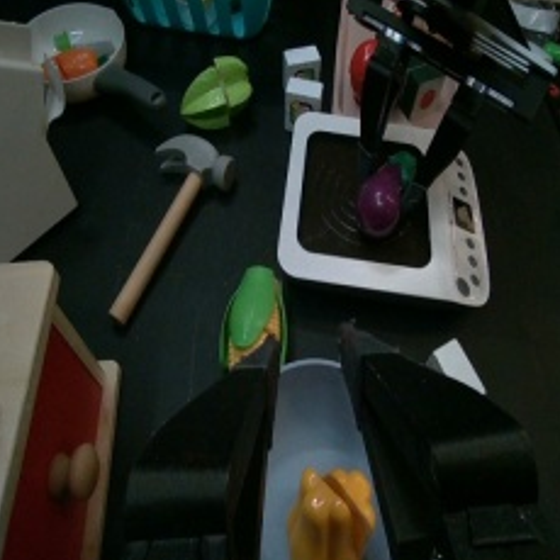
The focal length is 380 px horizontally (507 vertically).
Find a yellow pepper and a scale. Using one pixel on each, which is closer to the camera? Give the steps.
Yellow pepper: at (332, 524), depth ≈ 19.8 cm
Scale: at (437, 252), depth ≈ 31.6 cm
Comparison: 19.8 < 31.6
Answer: yellow pepper
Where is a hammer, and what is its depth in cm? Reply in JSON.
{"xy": [196, 157], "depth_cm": 36.1}
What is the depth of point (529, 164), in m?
0.41
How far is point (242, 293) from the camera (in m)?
0.29
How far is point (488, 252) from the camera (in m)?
0.36
